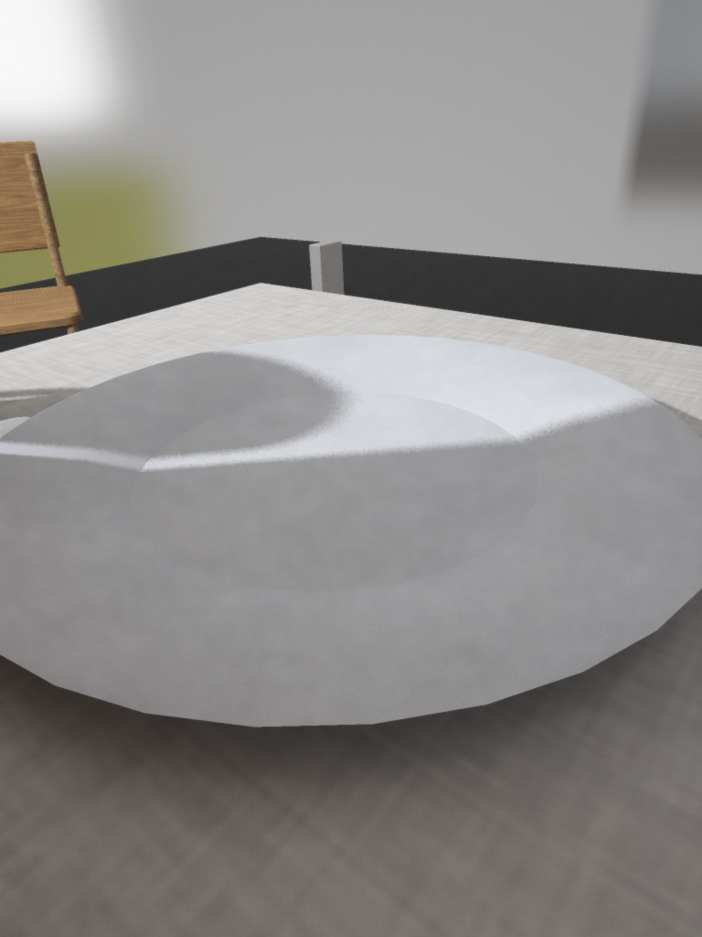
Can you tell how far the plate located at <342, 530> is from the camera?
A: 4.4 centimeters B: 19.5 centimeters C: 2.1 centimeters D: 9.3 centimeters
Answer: B: 19.5 centimeters
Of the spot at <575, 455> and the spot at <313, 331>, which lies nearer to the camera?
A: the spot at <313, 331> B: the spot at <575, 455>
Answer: B: the spot at <575, 455>
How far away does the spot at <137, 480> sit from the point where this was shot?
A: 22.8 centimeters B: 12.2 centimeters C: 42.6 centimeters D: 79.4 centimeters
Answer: A: 22.8 centimeters
